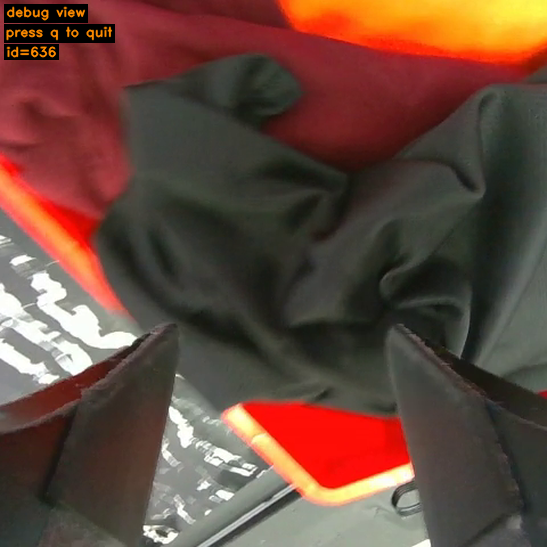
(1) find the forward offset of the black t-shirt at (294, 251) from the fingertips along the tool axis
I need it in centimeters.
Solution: Roughly 2.7 cm ahead of the tips.
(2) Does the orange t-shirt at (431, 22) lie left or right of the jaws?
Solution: Right!
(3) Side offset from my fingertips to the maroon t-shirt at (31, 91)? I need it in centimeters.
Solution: Roughly 9.0 cm to the left for the maroon t-shirt at (31, 91).
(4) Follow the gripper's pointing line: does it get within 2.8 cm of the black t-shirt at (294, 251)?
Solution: yes
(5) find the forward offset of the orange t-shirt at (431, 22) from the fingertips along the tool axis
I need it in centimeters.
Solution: Around 7.1 cm forward.
